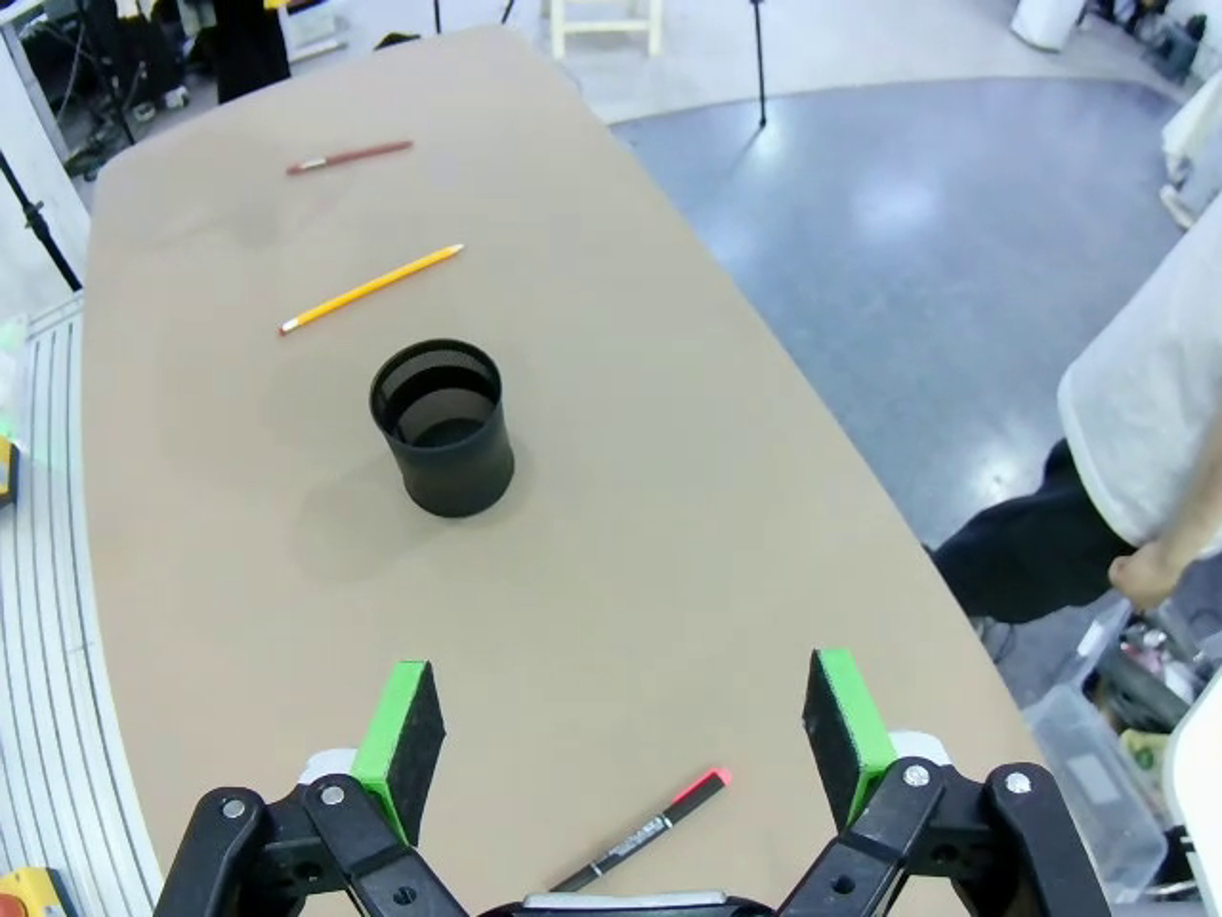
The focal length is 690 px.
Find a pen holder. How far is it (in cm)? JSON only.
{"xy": [434, 396], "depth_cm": 47.3}
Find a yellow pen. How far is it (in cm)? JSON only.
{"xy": [417, 266], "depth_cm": 58.4}
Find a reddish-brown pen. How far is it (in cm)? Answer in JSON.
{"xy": [401, 144], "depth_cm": 67.3}
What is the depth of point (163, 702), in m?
0.406
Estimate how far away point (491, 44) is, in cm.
78.3
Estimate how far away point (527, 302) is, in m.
0.575
